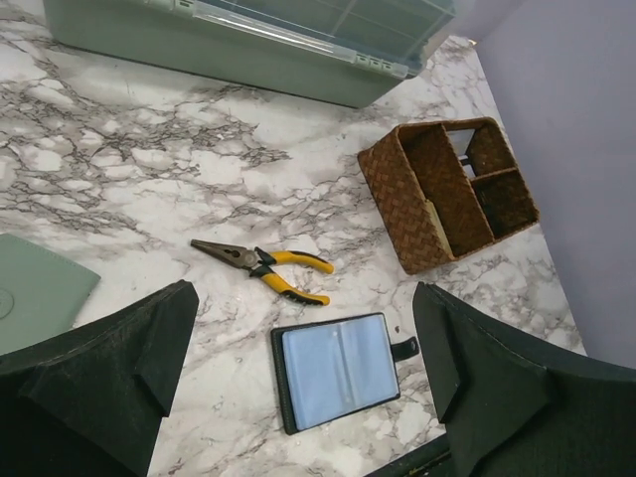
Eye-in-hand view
The arm's lateral step to align the jaws with the pale green card holder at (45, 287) is 209mm left.
To be level with the pale green card holder, the gripper must still advance 86mm.
